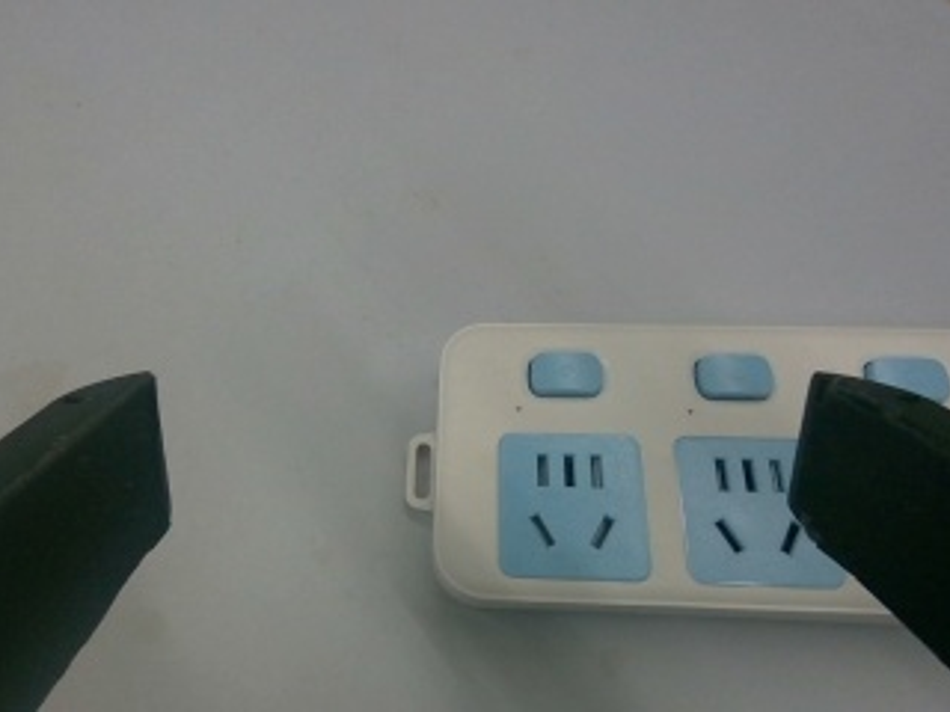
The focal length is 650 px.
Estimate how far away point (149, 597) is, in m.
0.18
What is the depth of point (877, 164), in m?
0.22
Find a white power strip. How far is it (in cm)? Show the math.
Location: (607, 452)
Edges: (726, 611), (730, 329)
Size in the image = √((730 − 726)² + (611 − 329)²) = 282 px
True size ≈ 7.0 cm
Distance from the camera = focal length × true size ÷ size in the image = 650 × 7.0 ÷ 282 = 16.1 cm
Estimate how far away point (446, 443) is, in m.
0.16
